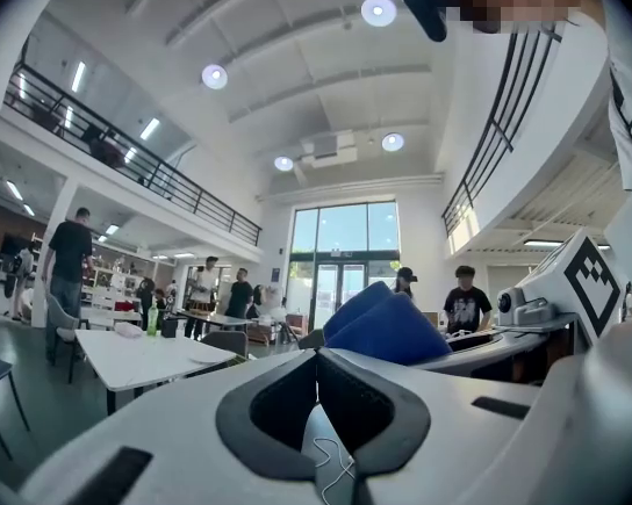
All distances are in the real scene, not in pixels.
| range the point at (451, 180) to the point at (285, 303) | 580 centimetres. |
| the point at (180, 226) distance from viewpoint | 335 centimetres. |
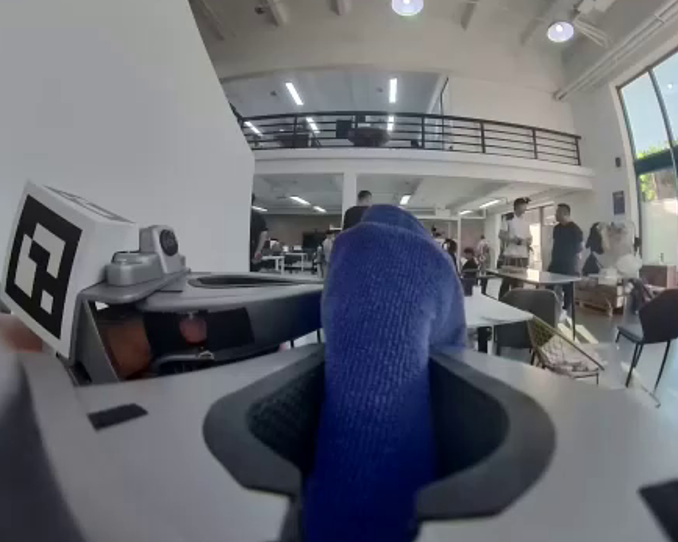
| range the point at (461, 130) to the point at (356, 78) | 341 centimetres. |
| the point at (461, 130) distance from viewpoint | 387 centimetres. |
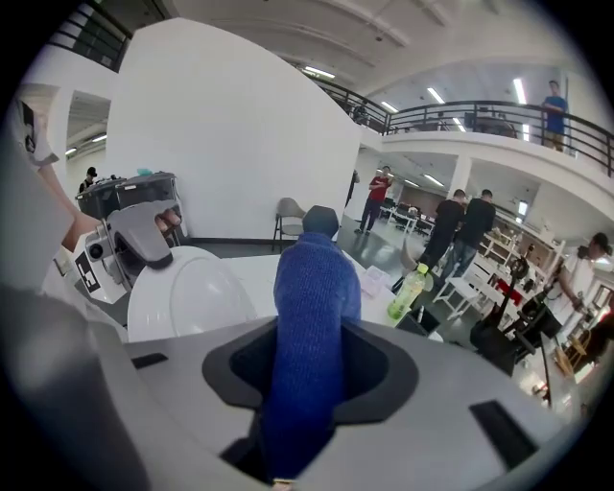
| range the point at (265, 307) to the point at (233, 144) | 192 centimetres. |
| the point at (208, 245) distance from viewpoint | 186 centimetres. |
